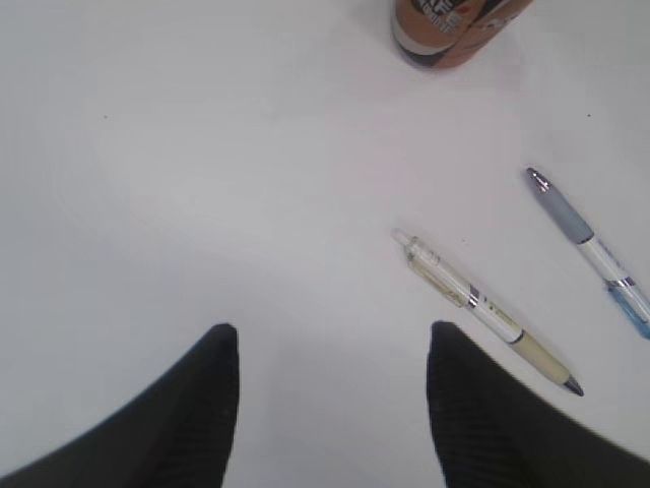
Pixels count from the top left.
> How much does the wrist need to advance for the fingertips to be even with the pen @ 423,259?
about 15.9 cm
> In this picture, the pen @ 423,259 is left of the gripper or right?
right
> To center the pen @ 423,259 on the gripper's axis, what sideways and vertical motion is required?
5.2 cm to the right / 4.7 cm down
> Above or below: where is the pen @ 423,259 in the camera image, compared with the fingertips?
above
